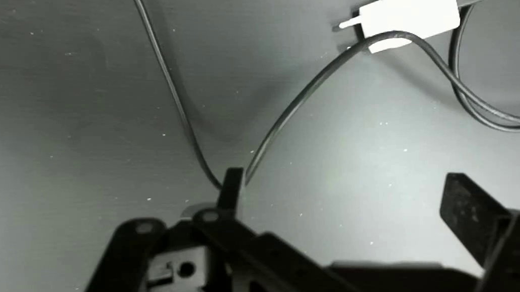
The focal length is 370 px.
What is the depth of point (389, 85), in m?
0.305
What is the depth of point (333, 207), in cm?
32.4
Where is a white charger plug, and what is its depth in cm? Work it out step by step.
Location: (416, 11)
Opposite edges: (362, 30), (456, 0)
Span in the image = sqrt((456 - 362)**2 + (30 - 0)**2) = 99 px
Actual span ~ 7.0 cm
Depth = focal length * actual span / span in the image = 370 * 7.0 / 99 = 26.2 cm
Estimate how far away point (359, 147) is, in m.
0.314
